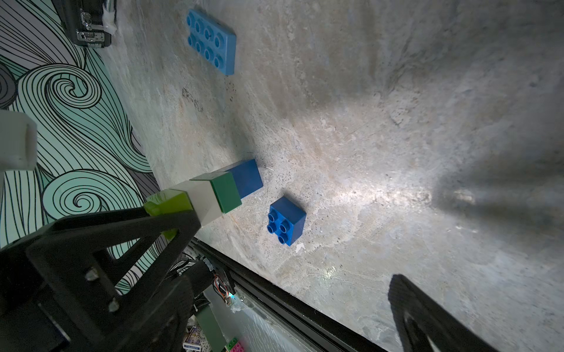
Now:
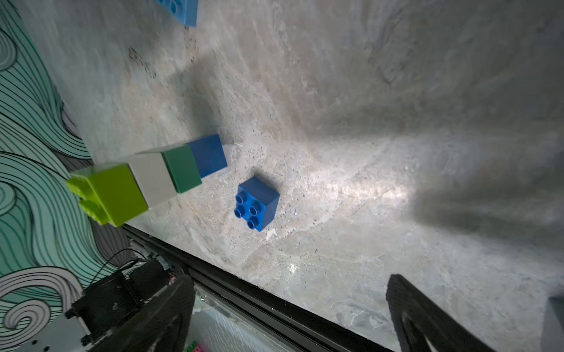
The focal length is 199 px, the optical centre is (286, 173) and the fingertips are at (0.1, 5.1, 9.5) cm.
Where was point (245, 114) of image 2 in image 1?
[275, 144]
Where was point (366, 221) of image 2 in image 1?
[385, 243]
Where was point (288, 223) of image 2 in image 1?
[315, 239]
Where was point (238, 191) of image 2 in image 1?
[270, 210]
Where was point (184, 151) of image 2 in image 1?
[227, 178]
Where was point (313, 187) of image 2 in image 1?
[336, 209]
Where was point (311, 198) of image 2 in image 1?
[334, 219]
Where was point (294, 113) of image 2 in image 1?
[316, 146]
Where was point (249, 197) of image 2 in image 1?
[279, 216]
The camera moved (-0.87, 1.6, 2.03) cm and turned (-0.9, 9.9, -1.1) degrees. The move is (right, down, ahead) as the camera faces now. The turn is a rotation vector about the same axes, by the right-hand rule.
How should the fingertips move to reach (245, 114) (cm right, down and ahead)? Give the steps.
Match in image 1: (275, 144)
Lens distortion: small
Without the rotation = (275, 144) rotated by (0.9, -9.9, 1.1) degrees = (240, 139)
Parallax in y = 139 − 114 = 25 px
Pixels from centre = 139 − 173 = -34 px
Depth = (focal length × move down − pixels from centre × move ahead) ÷ parallax = (199 × 1.6 − (-34) × 2.03) ÷ 25 = (318.4 − (-69.02)) ÷ 25 = 387.42 ÷ 25 = 15.5 cm
Right of the camera ≈ -3.3 cm
Down from the camera ≈ -4.3 cm
Offset = (right, down, depth) − fingertips = (-3.3, -4.3, 15.5) − (0.1, 5.1, 9.5) = (-3.4, -9.4, 6.0) cm
If I closed now, would that point be between the fingertips? no
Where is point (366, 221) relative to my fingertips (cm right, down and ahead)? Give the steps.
Match in image 1: (385, 243)
Lens distortion: small
Without the rotation = (385, 243) rotated by (0.9, -9.9, 1.1) degrees = (344, 237)
Parallax in x = 344 − 366 = -22 px
Pixels from centre = 344 − 286 = 58 px
Depth = (focal length × move right − pixels from centre × move ahead) ÷ parallax = (199 × (-0.87) − 58 × 2.03) ÷ (-22) = (-173.13 − 117.74) ÷ (-22) = -290.87 ÷ (-22) = 13.2 cm
Right of the camera ≈ 5.3 cm
Down from the camera ≈ 2.9 cm
Offset = (right, down, depth) − fingertips = (5.3, 2.9, 13.2) − (0.1, 5.1, 9.5) = (5.2, -2.2, 3.7) cm
If I closed now, would that point be between the fingertips? no
